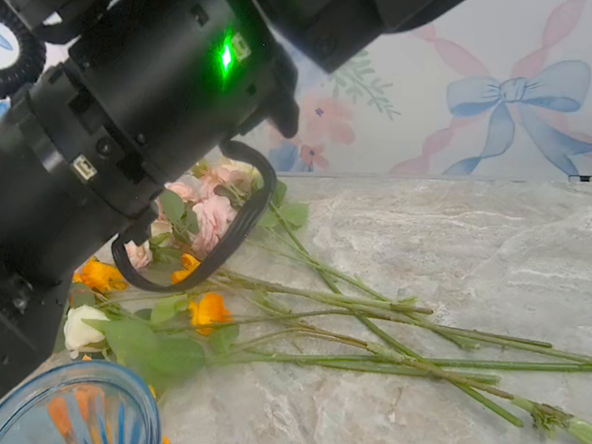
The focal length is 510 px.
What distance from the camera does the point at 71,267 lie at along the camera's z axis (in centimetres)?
16.1

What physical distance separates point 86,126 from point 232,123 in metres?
0.044

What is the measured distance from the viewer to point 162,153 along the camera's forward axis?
149 mm

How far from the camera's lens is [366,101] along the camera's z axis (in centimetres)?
75.5

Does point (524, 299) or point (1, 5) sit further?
point (524, 299)

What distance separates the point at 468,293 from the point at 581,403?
12.8cm

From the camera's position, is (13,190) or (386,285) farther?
(386,285)

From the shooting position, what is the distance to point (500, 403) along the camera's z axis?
0.462m

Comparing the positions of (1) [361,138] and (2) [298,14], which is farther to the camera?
(1) [361,138]

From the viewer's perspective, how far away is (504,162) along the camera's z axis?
752 millimetres

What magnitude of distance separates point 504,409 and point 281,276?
248mm

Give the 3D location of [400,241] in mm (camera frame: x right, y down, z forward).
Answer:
(110, 22, 623)

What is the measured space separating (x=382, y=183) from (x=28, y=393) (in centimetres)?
55.2

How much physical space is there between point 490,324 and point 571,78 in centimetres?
31.1

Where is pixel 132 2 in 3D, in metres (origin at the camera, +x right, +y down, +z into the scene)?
(-0.047, -0.058, 0.137)

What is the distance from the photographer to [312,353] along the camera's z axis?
51.9 centimetres

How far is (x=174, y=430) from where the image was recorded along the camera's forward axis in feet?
1.532

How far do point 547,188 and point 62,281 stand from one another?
0.607 m

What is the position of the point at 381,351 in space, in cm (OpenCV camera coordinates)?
(7.1, 11.1, 49.8)

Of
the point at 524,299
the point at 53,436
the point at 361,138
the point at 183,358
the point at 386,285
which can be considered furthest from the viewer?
the point at 361,138

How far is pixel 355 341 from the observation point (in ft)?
1.675

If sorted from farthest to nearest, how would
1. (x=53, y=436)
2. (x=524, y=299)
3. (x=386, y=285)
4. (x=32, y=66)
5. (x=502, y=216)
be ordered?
(x=502, y=216) → (x=386, y=285) → (x=524, y=299) → (x=53, y=436) → (x=32, y=66)

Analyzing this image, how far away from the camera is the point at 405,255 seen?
1.986ft
